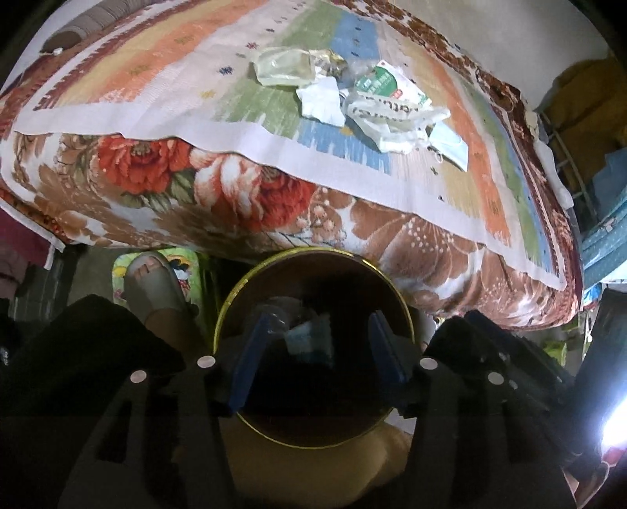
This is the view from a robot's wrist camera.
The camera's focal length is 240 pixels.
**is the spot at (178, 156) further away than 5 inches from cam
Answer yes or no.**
yes

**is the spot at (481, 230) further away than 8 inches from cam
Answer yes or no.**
yes

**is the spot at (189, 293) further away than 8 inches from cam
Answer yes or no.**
yes

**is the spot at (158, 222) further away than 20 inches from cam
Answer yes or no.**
no

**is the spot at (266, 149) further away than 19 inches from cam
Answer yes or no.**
no

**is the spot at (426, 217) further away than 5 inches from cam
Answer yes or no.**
yes

